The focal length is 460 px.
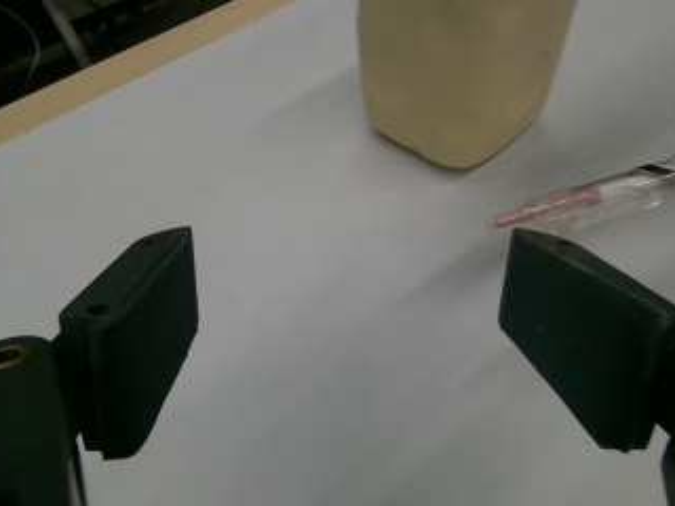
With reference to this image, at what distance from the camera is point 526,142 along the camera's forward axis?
25.9 cm

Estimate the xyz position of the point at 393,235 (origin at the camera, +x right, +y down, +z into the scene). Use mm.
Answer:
(28, -9, 230)

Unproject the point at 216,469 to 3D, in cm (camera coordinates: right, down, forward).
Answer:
(-4.6, 8.2, 17.1)

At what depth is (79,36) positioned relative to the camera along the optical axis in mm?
1439

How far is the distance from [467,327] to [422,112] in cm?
10.7

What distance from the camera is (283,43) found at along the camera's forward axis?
1.161ft

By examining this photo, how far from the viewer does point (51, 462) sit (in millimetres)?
50

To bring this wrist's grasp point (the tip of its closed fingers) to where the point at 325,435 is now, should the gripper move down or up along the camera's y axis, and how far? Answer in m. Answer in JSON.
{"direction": "down", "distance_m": 0.068}

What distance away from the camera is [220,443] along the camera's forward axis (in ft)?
0.581

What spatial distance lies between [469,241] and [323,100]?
14.5cm

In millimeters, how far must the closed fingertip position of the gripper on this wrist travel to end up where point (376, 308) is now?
97

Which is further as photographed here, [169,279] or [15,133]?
[15,133]

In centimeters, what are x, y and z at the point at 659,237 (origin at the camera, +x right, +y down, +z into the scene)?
(14.7, -0.7, 21.3)

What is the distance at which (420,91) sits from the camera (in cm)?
22.0

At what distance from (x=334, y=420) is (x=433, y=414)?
3.8 centimetres

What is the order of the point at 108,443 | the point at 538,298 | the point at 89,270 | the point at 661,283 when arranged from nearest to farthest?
1. the point at 108,443
2. the point at 538,298
3. the point at 661,283
4. the point at 89,270

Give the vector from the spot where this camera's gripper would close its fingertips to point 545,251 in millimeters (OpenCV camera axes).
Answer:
(36, -2, -18)

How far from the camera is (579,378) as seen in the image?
87 mm

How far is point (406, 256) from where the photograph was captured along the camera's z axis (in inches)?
8.72

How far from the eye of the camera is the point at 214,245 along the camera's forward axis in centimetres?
23.8

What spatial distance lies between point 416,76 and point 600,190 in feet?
0.328

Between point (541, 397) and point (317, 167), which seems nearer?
point (541, 397)

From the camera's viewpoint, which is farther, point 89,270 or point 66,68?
point 66,68

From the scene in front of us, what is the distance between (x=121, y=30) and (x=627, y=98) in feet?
6.259

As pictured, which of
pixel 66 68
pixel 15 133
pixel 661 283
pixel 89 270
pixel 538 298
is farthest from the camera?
pixel 66 68

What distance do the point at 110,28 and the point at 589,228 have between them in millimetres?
1951

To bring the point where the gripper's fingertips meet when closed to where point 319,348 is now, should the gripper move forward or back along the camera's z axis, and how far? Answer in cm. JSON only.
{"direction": "forward", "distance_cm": 8.5}
